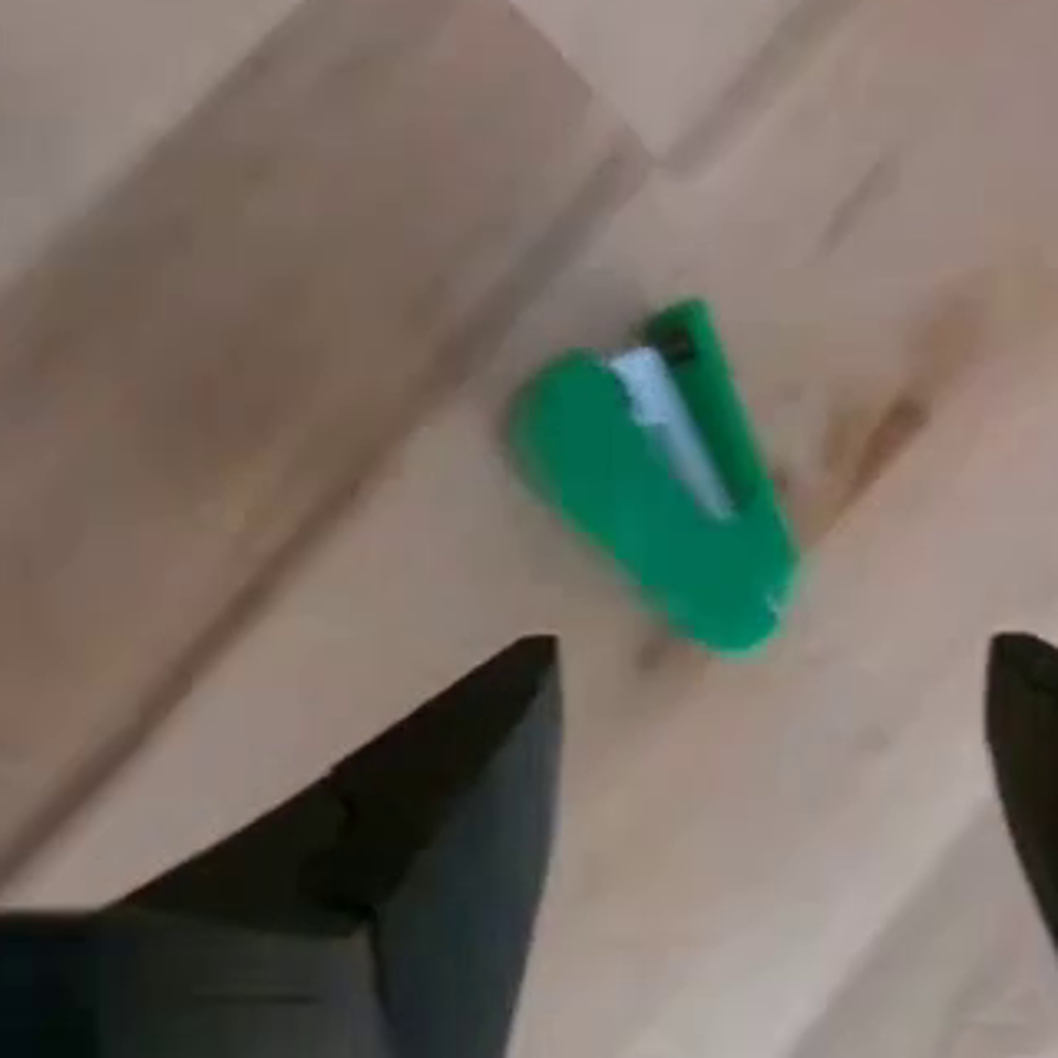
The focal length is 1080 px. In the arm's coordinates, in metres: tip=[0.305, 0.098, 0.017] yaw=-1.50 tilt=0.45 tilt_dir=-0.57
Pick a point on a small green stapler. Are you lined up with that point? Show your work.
Small green stapler: at (666, 510)
Where the gripper would land: (748, 653)
Gap right in the picture ~ -0.011 m
Gap up in the picture ~ 0.017 m
Picture right, in the arm's axes = (cos(yaw), sin(yaw)) = (cos(-1.50), sin(-1.50)) = (0.071, -0.997)
Picture up, in the arm's axes = (-sin(yaw), cos(yaw)) = (0.997, 0.071)
Move = gap right * picture right + gap up * picture up = -0.011 * (0.071, -0.997) + 0.017 * (0.997, 0.071) = (0.016, 0.012) m
Goal = tip + move = (0.305, 0.098) + (0.016, 0.012) = (0.321, 0.110) m
Distance to move = sqrt(0.016**2 + 0.012**2) = 0.02000 m
Lined up (within 0.02 m)? 0.02000 >= 0.02, so no
